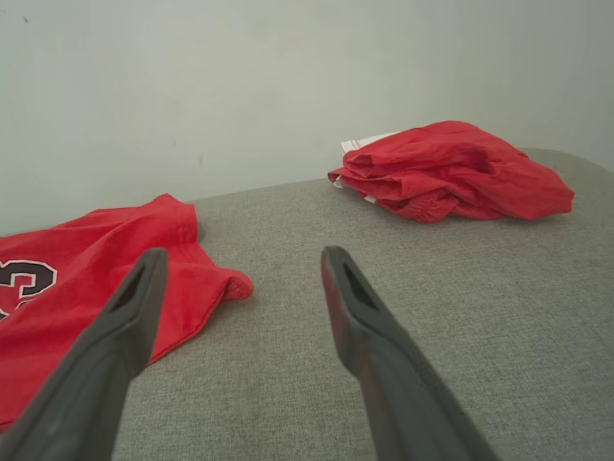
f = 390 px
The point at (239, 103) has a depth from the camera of 53 centimeters.
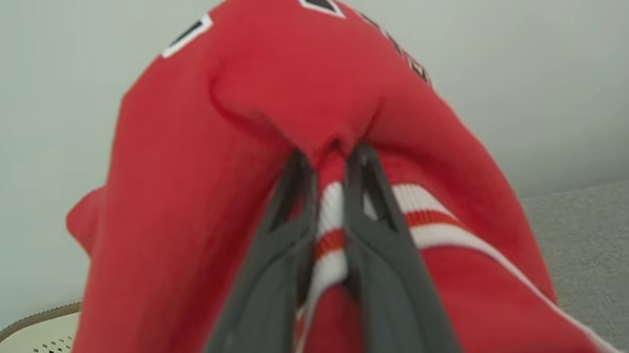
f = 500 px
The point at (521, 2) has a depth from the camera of 34 centimeters.
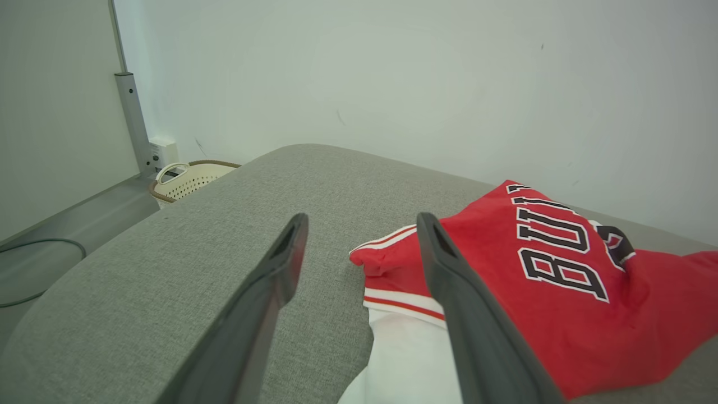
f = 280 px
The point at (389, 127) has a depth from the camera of 62 centimeters.
